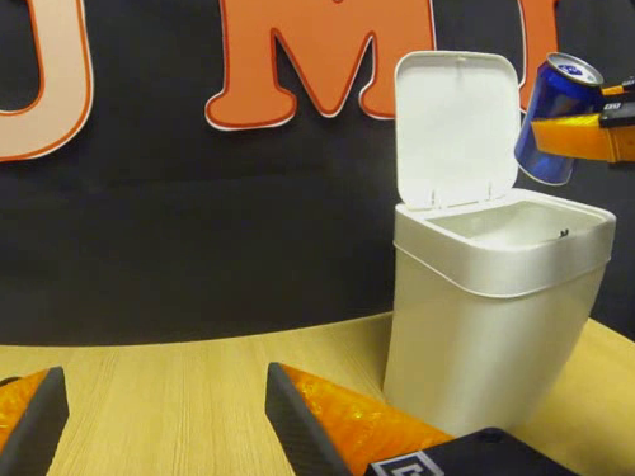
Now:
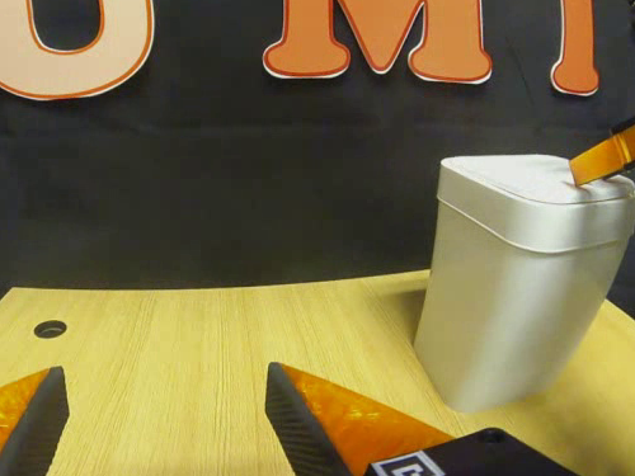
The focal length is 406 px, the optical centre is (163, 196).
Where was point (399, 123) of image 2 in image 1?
[352, 168]
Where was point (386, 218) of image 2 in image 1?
[345, 267]
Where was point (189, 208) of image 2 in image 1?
[142, 265]
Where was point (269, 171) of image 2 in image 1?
[220, 224]
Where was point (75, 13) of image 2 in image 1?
[16, 71]
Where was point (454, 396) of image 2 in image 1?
hidden
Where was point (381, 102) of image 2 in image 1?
[332, 147]
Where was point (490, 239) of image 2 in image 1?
[451, 287]
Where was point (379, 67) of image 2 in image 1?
[327, 111]
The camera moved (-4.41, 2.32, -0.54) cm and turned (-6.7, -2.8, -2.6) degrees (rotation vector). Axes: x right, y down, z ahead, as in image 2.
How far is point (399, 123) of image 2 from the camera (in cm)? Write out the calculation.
In image 1: (352, 168)
Lens distortion: too large to triangulate
Estimated depth ≈ 50.3 cm
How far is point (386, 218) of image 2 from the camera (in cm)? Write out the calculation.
In image 1: (345, 267)
Lens distortion: too large to triangulate
Estimated depth ≈ 58.0 cm
